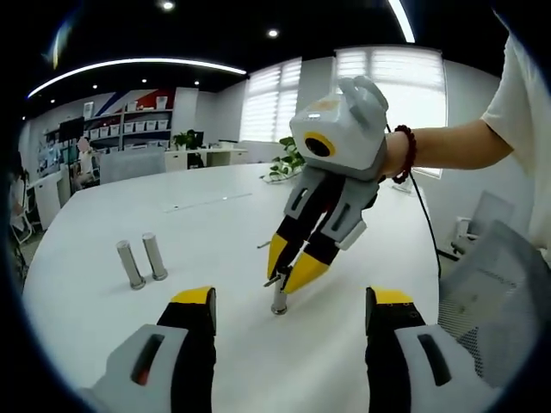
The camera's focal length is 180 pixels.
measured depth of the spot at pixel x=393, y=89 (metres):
1.700
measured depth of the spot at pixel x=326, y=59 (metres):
2.162
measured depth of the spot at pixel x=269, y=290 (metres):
0.218
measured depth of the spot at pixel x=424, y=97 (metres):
1.454
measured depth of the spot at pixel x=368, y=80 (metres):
0.100
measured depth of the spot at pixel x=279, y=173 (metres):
0.751
